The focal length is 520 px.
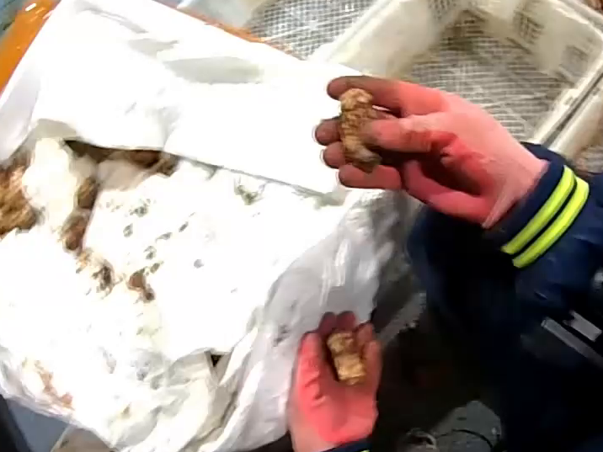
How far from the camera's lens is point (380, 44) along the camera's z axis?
2.877ft

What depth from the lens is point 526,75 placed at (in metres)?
0.917

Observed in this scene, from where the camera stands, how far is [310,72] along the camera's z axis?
52.1 centimetres

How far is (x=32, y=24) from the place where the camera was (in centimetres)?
66.0

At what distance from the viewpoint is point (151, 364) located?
50.6 cm

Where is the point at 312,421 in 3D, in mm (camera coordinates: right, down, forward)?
(8, 167, 422)

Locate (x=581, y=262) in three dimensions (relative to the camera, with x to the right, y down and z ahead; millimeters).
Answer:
(176, 21, 293)

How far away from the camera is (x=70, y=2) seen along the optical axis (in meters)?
0.662

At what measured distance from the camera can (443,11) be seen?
95.5 cm

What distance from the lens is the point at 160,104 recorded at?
59.9cm

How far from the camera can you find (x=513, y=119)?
901 millimetres
